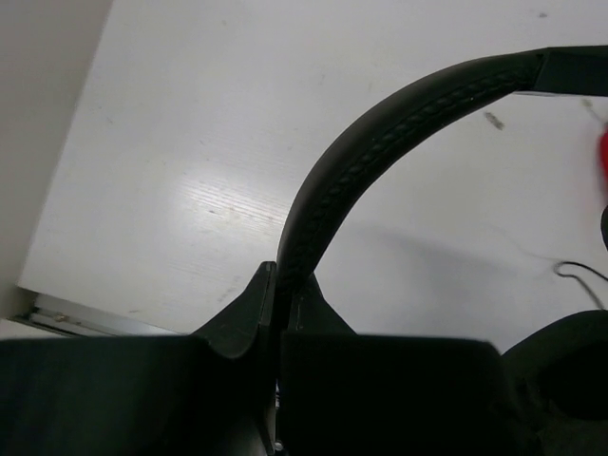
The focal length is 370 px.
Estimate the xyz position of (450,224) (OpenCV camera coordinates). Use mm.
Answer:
(193, -9, 490)

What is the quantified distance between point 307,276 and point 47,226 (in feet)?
1.61

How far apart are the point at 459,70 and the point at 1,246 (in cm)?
52.1

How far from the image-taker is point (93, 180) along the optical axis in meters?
0.48

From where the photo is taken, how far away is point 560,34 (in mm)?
510

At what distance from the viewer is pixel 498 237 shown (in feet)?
1.61

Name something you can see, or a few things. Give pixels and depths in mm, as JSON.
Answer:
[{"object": "desk", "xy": [172, 171], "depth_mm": 486}, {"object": "headphones", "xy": [380, 133], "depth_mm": 95}]

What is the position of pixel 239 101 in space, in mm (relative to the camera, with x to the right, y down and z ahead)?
(-85, -173, 494)

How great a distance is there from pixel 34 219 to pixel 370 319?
0.45 meters

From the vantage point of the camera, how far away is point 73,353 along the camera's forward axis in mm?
33

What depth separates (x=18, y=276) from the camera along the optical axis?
1.542 ft

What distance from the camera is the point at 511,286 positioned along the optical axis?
486mm

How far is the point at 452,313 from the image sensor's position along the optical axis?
48.3cm

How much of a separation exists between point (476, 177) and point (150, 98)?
445 mm

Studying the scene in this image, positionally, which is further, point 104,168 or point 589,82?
point 104,168

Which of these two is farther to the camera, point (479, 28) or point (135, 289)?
point (479, 28)

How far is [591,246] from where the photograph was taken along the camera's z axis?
0.49 meters
